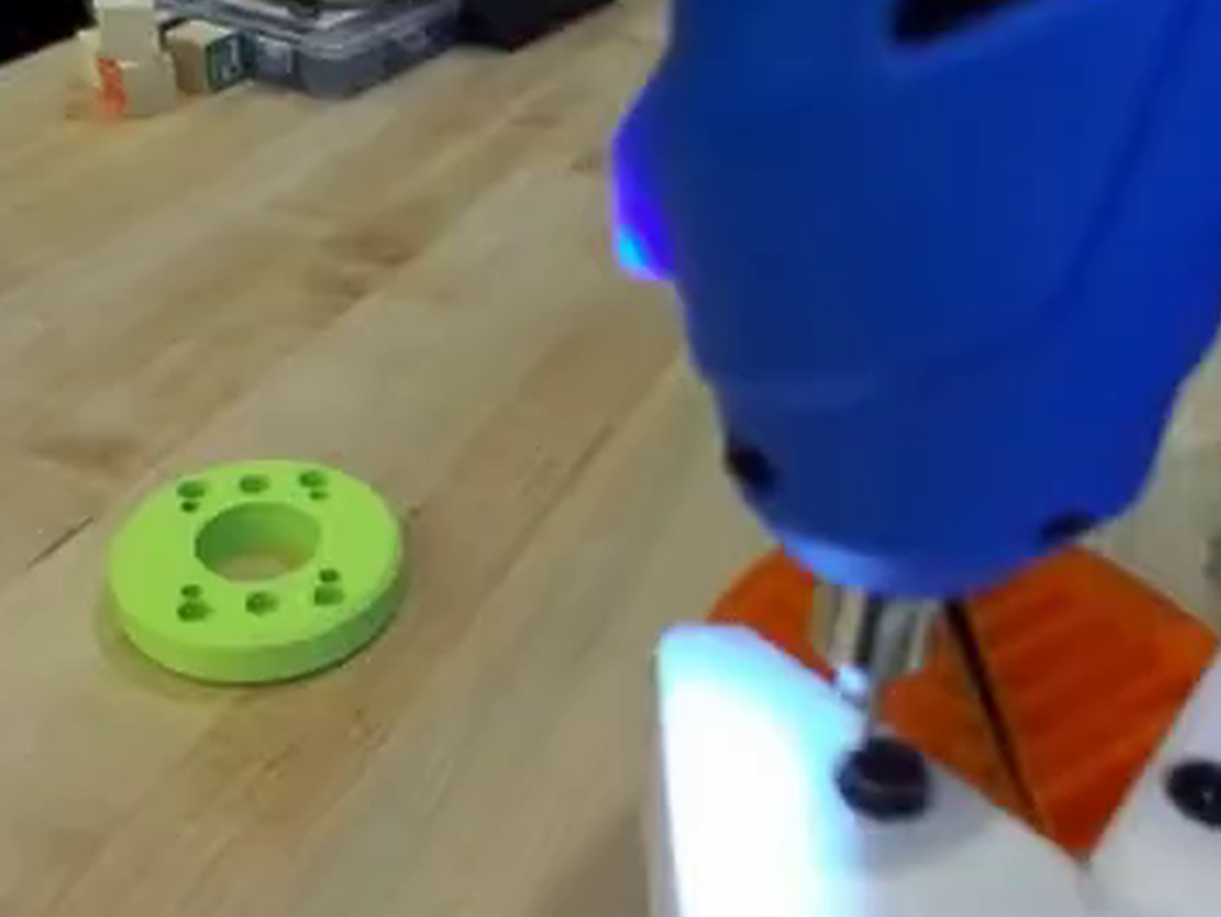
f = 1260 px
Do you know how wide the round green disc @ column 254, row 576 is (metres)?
Around 0.086 m.
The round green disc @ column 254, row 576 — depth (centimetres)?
Around 40.1 cm.
